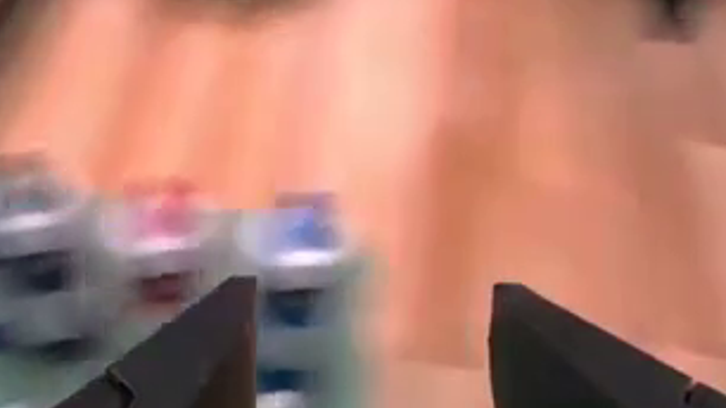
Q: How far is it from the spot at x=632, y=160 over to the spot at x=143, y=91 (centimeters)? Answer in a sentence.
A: The Euclidean distance from the spot at x=632, y=160 to the spot at x=143, y=91 measures 28 centimetres.
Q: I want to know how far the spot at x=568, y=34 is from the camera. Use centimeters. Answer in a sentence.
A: The distance between the lens and the spot at x=568, y=34 is 51 centimetres.
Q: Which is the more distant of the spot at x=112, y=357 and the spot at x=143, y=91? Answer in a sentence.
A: Between the spot at x=112, y=357 and the spot at x=143, y=91, the object deeper in the scene is the spot at x=143, y=91.
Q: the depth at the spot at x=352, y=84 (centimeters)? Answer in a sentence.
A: The range from the camera to the spot at x=352, y=84 is 45 centimetres.
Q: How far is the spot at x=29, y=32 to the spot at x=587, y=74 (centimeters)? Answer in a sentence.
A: A straight line from the spot at x=29, y=32 to the spot at x=587, y=74 would be 34 centimetres long.
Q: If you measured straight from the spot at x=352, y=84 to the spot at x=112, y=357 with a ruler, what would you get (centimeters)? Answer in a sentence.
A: distance from the spot at x=352, y=84 to the spot at x=112, y=357 is roughly 21 centimetres
